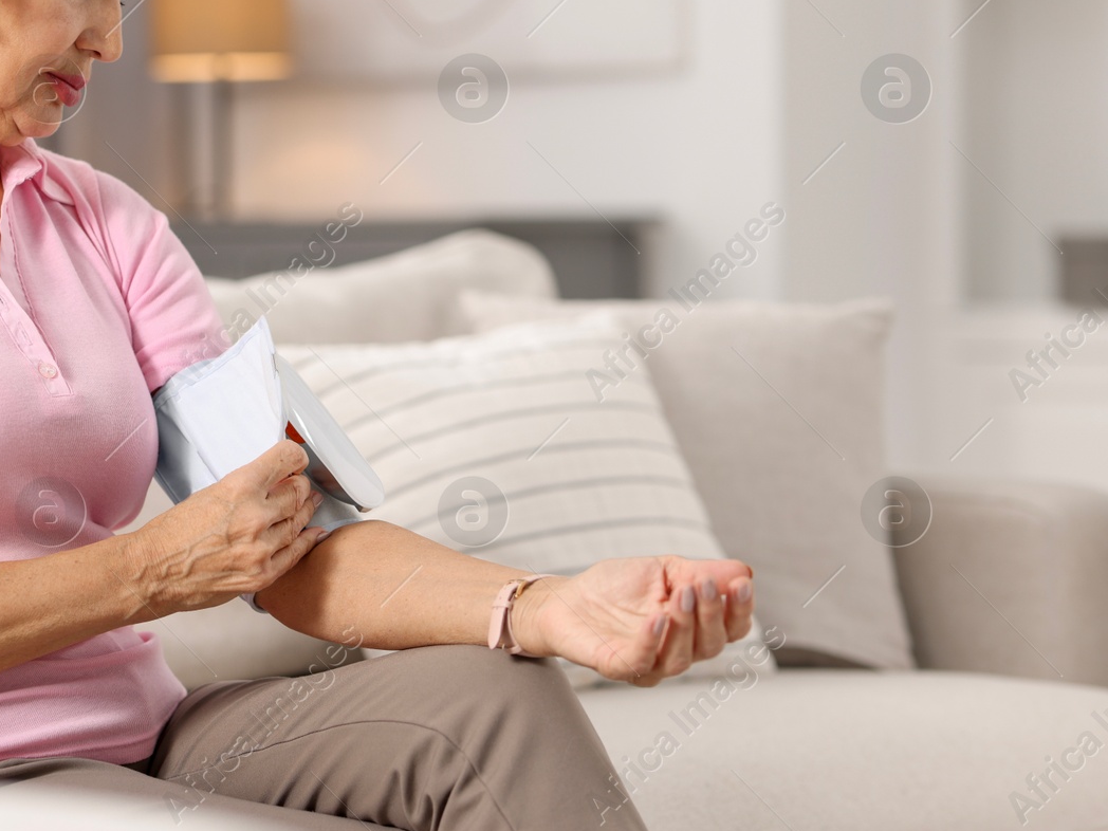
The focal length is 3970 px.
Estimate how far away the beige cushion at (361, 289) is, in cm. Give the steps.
Edge pixels: (225, 327), (549, 265)
True span ≈ 27.8 cm
Apparent span = √((549 - 225)² + (327 - 265)²) = 330 px
Distance = focal length · true span / apparent span = 3970 · 27.8 / 330 = 334.4 cm
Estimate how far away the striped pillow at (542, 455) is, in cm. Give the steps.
Edge pixels: (283, 351), (721, 552)
True span ≈ 37.8 cm
Apparent span = √((721 - 283)² + (552 - 351)²) = 482 px
Distance = focal length · true span / apparent span = 3970 · 37.8 / 482 = 311.3 cm
